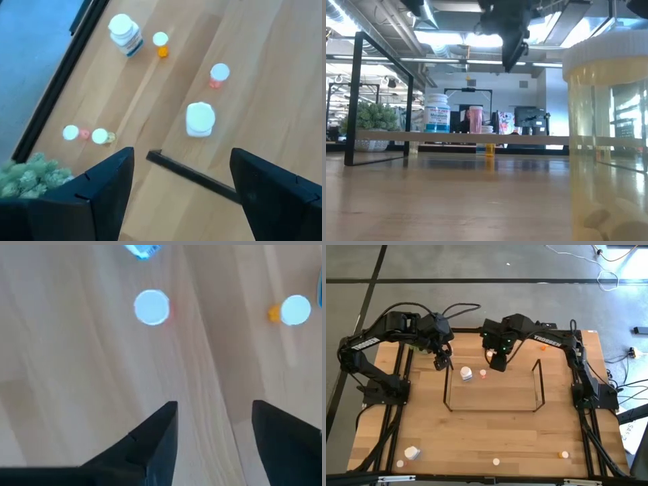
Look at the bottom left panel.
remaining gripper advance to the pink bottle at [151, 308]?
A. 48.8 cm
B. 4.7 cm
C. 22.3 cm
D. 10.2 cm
D. 10.2 cm

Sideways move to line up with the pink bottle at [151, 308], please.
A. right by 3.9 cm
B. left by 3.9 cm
B. left by 3.9 cm

